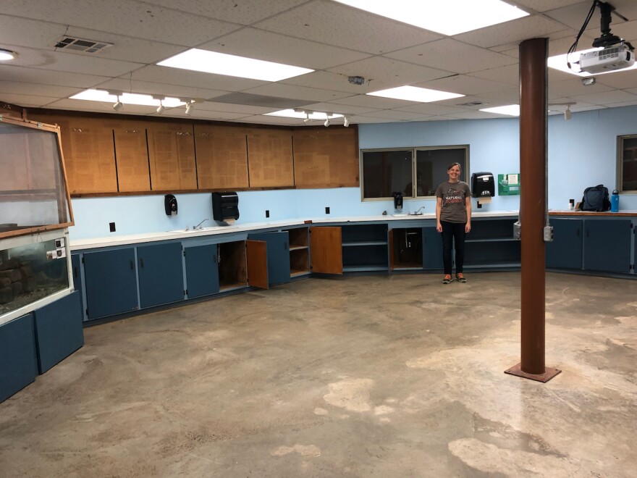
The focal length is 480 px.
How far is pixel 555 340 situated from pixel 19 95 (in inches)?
219

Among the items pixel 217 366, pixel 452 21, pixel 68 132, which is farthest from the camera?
pixel 68 132

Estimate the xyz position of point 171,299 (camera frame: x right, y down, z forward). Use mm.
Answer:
(-1813, 748, 5961)

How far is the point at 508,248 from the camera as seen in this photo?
8000 mm

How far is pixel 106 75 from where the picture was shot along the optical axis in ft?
13.5

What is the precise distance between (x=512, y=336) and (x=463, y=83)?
262 cm

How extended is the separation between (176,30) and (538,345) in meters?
3.29

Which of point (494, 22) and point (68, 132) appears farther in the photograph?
point (68, 132)

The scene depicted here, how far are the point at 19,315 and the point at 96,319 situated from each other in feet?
5.60

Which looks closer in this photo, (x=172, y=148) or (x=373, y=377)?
(x=373, y=377)

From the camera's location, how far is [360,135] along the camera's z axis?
7965 millimetres

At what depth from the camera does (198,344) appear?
4.62m

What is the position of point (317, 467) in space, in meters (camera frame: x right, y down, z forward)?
(-0.01, 1.18, 2.50)

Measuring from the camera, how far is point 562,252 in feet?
23.6

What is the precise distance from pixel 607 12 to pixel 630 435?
249 cm

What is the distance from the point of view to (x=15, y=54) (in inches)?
132

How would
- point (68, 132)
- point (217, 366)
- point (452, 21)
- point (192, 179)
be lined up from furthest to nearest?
1. point (192, 179)
2. point (68, 132)
3. point (217, 366)
4. point (452, 21)

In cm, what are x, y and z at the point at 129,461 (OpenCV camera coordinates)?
(-103, 122, 264)

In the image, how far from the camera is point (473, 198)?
7957 mm

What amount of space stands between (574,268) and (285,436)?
593 centimetres

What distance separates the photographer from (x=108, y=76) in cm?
415

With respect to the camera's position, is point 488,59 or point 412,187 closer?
point 488,59

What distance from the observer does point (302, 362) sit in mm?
4023
